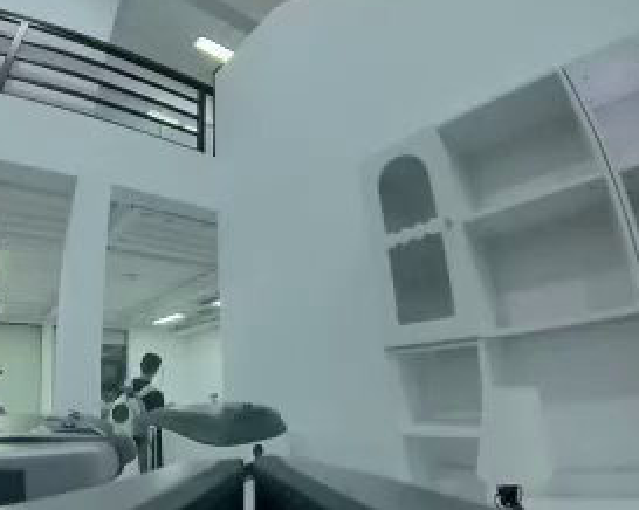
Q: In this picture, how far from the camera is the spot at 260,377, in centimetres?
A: 183.7 cm
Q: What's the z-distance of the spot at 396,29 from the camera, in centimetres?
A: 157.1 cm
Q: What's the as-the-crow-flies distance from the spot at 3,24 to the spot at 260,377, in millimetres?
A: 3192 mm
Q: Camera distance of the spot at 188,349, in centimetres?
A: 507.0 cm
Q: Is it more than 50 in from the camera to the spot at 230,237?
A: yes
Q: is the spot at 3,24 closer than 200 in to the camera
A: yes
